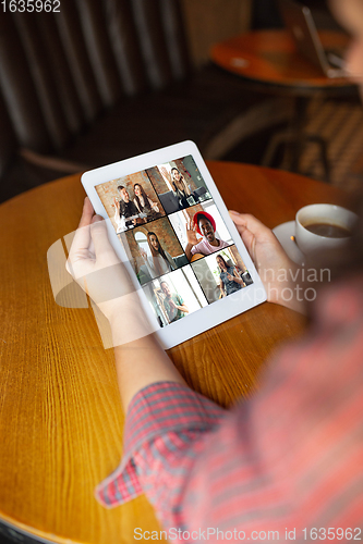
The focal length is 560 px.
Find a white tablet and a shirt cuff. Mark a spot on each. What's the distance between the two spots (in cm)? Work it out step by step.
White tablet: pixel (176, 239), depth: about 72.2 cm
Shirt cuff: pixel (153, 425), depth: about 55.6 cm
Difference in the image plane: about 19.7 cm
Depth difference = 72.2 - 55.6 = 16.6 cm
Total distance = sqrt(difference in the image plane^2 + depth difference^2) = sqrt(19.7^2 + 16.6^2) = 25.8 cm
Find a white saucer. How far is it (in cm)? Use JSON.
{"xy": [288, 242], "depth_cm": 80.4}
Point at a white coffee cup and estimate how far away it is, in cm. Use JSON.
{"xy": [321, 219], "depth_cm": 77.4}
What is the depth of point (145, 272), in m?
0.697
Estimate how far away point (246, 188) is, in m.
0.959
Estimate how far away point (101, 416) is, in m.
0.620
